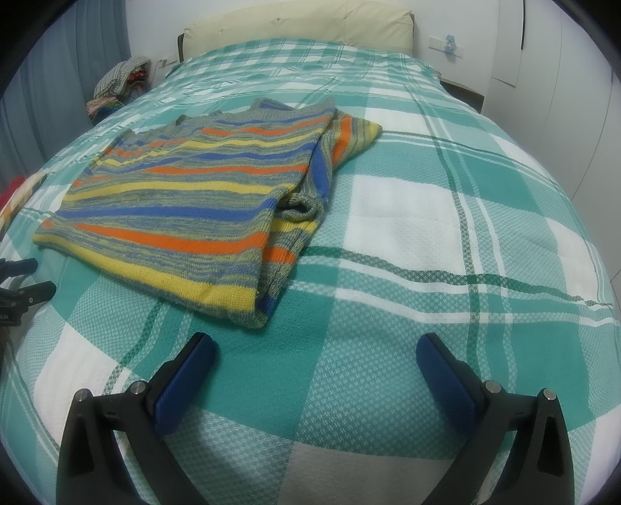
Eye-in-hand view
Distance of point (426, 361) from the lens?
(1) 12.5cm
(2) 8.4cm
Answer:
(2) 8.4cm
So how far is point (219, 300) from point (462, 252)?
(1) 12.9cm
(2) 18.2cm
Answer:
(1) 12.9cm
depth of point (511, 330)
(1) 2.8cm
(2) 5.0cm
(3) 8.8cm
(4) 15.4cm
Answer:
(3) 8.8cm
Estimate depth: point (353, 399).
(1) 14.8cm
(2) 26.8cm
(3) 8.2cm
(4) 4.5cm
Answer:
(3) 8.2cm
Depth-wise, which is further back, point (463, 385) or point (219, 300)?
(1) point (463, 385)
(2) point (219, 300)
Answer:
(2) point (219, 300)
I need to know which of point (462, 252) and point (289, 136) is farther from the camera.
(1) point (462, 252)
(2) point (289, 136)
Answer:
(2) point (289, 136)
